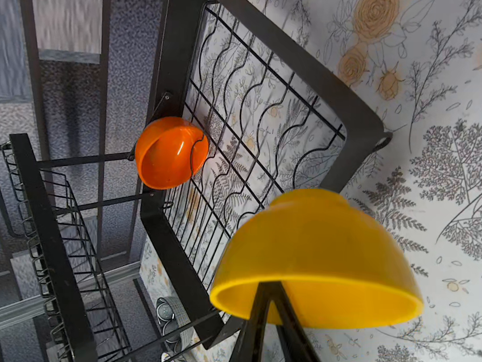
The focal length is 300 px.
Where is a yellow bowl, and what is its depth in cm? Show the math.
Location: (312, 244)
Edge pixels: (226, 246), (411, 271)
Apparent size = sqrt((411 - 226)^2 + (271 - 246)^2) = 187 px
Real size: about 9.9 cm
Depth = focal length * real size / apparent size = 300 * 9.9 / 187 = 15.9 cm
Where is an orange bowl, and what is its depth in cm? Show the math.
Location: (171, 149)
Edge pixels: (150, 187), (187, 121)
Apparent size = sqrt((187 - 150)^2 + (187 - 121)^2) = 76 px
Real size: about 11.5 cm
Depth = focal length * real size / apparent size = 300 * 11.5 / 76 = 45.4 cm
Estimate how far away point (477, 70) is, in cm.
20.6
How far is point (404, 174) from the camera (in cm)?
25.8
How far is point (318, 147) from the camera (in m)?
0.294
